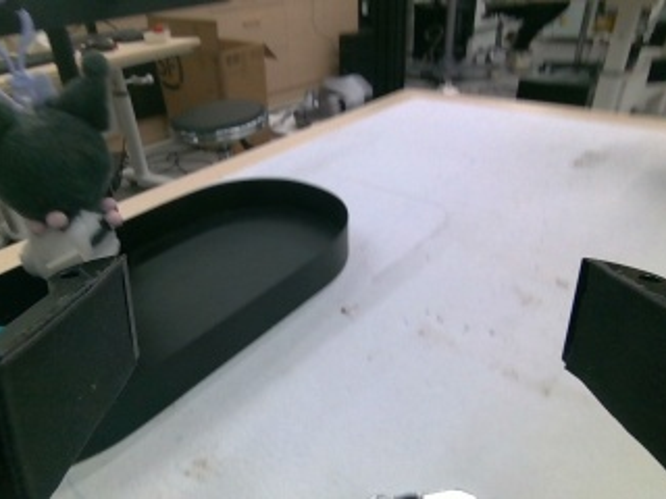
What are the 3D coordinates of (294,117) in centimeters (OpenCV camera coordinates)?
(-24.0, -80.8, 275.2)

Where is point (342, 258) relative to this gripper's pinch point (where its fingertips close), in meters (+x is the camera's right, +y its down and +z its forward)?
(0.004, -0.001, 0.209)

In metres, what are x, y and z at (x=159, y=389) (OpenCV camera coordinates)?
(-0.087, 0.071, 0.221)

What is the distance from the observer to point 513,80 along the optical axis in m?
3.524

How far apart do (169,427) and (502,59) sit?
4.181m

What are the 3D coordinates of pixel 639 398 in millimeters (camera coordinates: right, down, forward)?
(51, 25, 78)

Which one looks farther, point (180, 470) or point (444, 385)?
point (444, 385)

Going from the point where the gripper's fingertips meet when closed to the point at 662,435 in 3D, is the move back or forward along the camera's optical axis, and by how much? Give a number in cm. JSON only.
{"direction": "back", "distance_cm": 4.0}

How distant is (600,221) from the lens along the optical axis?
37.7 cm

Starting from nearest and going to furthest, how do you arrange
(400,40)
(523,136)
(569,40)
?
(523,136), (400,40), (569,40)

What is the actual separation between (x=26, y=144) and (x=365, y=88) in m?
2.479

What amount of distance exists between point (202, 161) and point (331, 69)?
5.373 ft

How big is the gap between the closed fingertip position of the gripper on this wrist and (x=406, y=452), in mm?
130

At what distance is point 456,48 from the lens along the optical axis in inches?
153.77

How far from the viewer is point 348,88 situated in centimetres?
248.0

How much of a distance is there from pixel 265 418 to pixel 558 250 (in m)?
0.248

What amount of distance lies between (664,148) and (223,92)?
6.695ft

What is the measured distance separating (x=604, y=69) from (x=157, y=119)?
87.45 inches

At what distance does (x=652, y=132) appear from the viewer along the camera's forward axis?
0.548 metres

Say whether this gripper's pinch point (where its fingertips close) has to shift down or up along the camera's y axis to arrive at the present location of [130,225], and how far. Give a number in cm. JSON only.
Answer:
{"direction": "up", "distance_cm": 2.6}

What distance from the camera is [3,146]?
22.2 centimetres

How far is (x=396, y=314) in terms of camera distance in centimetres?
28.7

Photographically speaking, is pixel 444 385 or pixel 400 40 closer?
pixel 444 385

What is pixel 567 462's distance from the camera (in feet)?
0.661

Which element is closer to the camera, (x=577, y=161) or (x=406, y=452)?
(x=406, y=452)

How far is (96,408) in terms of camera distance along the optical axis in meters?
0.071

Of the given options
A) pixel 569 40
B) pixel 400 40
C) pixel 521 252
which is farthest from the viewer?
pixel 569 40
